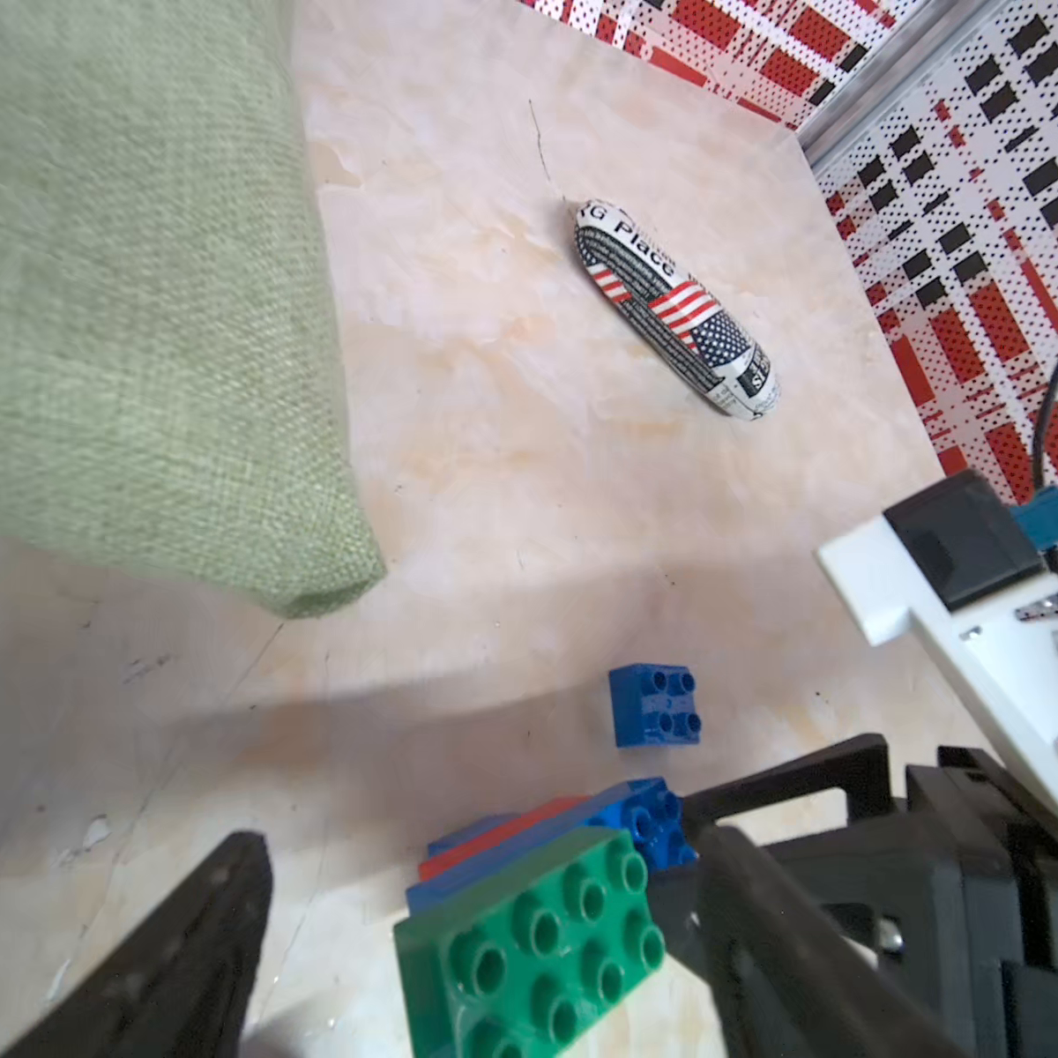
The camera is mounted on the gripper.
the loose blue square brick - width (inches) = 1.4
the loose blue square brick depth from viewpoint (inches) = 10.0
